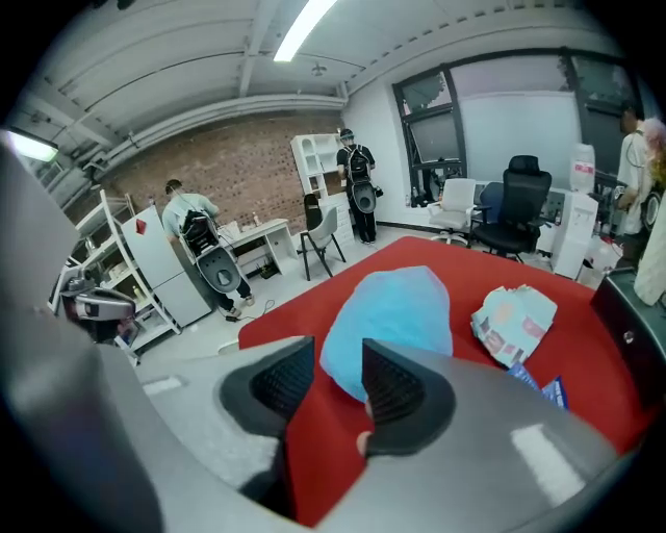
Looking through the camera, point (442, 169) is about 2.0 m away.
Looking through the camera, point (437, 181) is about 2.2 m away.
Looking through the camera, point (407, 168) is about 2.4 m away.
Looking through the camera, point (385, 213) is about 3.0 m away.
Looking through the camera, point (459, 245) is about 1.8 m away.
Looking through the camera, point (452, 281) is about 0.3 m away.
